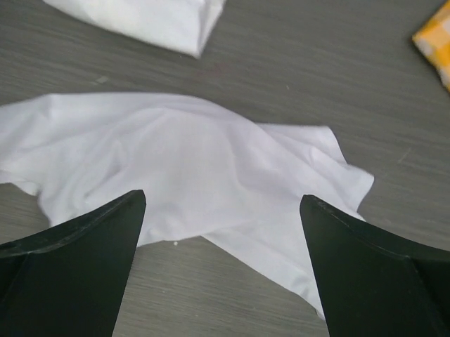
Q1. Is the cloth at 432,40 beyond a 22 cm straight-line reach from the fingertips of the gripper?
A1. Yes

Q2. Across the image, toward the cloth at 432,40, which way does the fabric at 226,178 need to go? Left or right?
A2. Right

Q3. Ignoring left and right, is the fabric at 226,178 up or down from the cloth at 432,40 in the picture?
A3. Down

Q4. In the direction the gripper is pointing, would moving 6 cm take the fingertips beyond the fabric at 226,178?
A4. No

